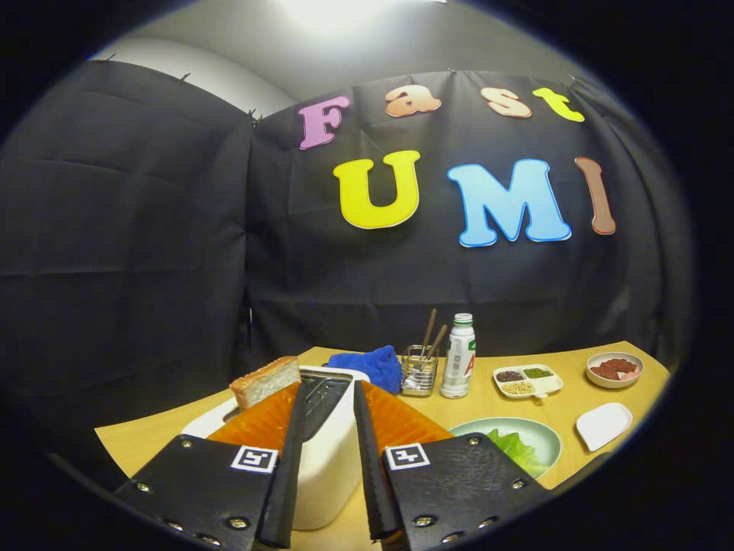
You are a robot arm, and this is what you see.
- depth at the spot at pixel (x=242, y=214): 39.2 in
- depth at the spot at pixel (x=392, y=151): 31.9 in
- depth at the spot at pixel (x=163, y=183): 24.1 in
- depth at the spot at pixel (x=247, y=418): 3.4 in
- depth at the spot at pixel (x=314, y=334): 35.0 in
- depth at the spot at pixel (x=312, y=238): 35.4 in
